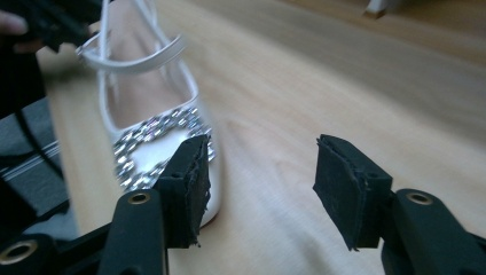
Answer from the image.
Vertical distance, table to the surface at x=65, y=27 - 2.6 inches.
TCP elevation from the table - 2.1 inches.
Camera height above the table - 5.6 inches.
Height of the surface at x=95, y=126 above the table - 0.0 inches.
